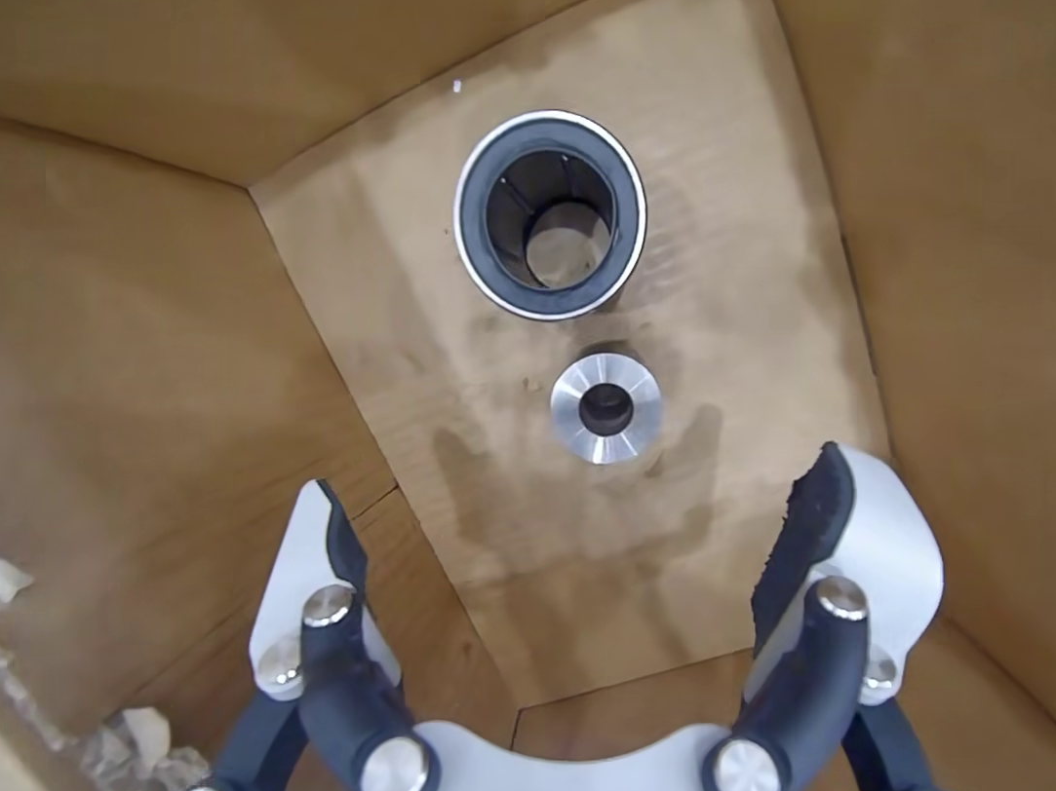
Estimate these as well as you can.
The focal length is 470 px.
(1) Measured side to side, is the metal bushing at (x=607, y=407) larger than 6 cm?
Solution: No.
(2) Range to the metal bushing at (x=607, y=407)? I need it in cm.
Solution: The metal bushing at (x=607, y=407) sits about 15.4 cm away.
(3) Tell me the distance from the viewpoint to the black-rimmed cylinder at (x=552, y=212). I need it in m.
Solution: Estimated at 0.179 m.
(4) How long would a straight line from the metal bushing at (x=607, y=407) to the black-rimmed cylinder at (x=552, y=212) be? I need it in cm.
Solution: It's about 8.5 cm.
